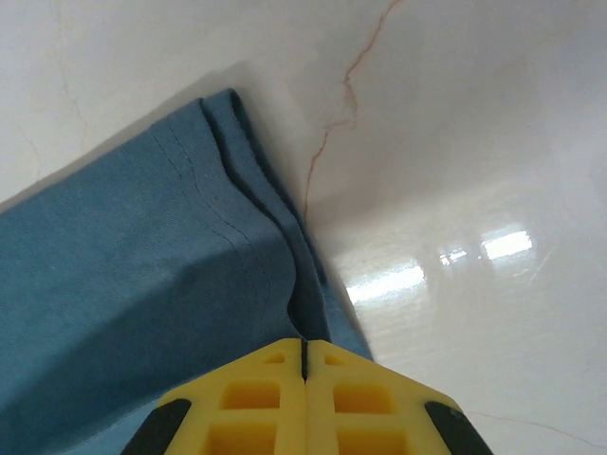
**Question:** What's the depth of the point at column 80, row 351 in this frame?
(A) 15.6 cm
(B) 3.3 cm
(C) 7.2 cm
**Answer:** A

**Question:** Check which of the point at column 553, row 402 and the point at column 152, row 71 is farther from the camera.
(A) the point at column 152, row 71
(B) the point at column 553, row 402
**Answer:** B

**Question:** Of the two, the point at column 306, row 438 and the point at column 75, row 224, which is closest to the camera?
(A) the point at column 75, row 224
(B) the point at column 306, row 438
**Answer:** B

**Question:** Does the camera see the point at column 248, row 136 at a greater distance than the point at column 483, row 424?
(A) Yes
(B) No
**Answer:** B

**Question:** What is the direct line distance between the point at column 306, row 438 and the point at column 80, row 351?
(A) 1.4 cm
(B) 14.1 cm
(C) 3.1 cm
(D) 6.6 cm
**Answer:** B

